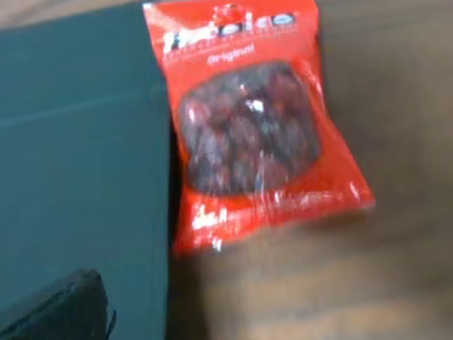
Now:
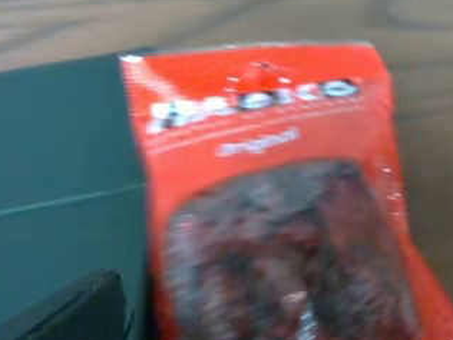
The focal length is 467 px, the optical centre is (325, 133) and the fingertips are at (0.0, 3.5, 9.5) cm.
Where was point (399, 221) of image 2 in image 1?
[316, 96]
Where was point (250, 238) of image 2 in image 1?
[226, 108]
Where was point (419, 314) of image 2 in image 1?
[322, 145]
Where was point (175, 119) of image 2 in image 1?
[179, 43]
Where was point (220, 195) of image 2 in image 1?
[209, 85]
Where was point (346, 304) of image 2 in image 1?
[283, 141]
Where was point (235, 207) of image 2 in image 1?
[218, 91]
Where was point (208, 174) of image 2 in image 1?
[202, 74]
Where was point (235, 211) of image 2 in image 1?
[218, 94]
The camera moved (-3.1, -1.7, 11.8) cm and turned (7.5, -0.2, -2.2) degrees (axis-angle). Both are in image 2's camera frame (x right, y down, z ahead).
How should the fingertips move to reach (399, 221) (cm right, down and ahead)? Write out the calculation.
Same point in image 1: (316, 96)
Lens distortion: small
Corrected for the turn = (316, 96) rotated by (-7.5, 0.2, 2.2) degrees = (318, 157)
Disparity in x = 318 − 399 = -81 px
Pixels from centre = 318 − 325 = -7 px
Depth = (focal length × move right − pixels from centre × move ahead) ÷ disparity = (467 × (-3.1) − (-7) × 11.8) ÷ (-81) = (-1447.7 − (-82.6)) ÷ (-81) = -1365.1 ÷ (-81) = 16.9 cm
Right of the camera = (x − centre x) × depth ÷ focal length = (399 − 325) × 16.9 ÷ 467 = 2.7 cm
Down from the camera = (y − centre y) × depth ÷ focal length = (221 − 133) × 16.9 ÷ 467 = 3.2 cm
Offset = (right, down, depth) − fingertips = (2.7, 3.2, 16.9) − (0.0, 3.5, 9.5) = (2.7, -0.3, 7.4) cm
Would the fingertips close on that exact spot? no
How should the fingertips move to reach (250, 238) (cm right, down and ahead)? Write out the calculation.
Same point in image 1: (226, 108)
Lens distortion: small
Corrected for the turn = (226, 108) rotated by (-7.5, 0.2, 2.2) degrees = (227, 165)
Disparity in y = 165 − 238 = -73 px
Pixels from centre = 165 − 133 = 32 px
Depth = (focal length × move down − pixels from centre × move ahead) ÷ disparity = (467 × (-1.7) − 32 × 11.8) ÷ (-73) = (-793.9 − 377.6) ÷ (-73) = -1171.5 ÷ (-73) = 16.0 cm
Right of the camera = (x − centre x) × depth ÷ focal length = (250 − 325) × 16.0 ÷ 467 = -2.6 cm
Down from the camera = (y − centre y) × depth ÷ focal length = (238 − 133) × 16.0 ÷ 467 = 3.6 cm
Offset = (right, down, depth) − fingertips = (-2.6, 3.6, 16.0) − (0.0, 3.5, 9.5) = (-2.6, 0.1, 6.5) cm
Would the fingertips close on that exact spot? no
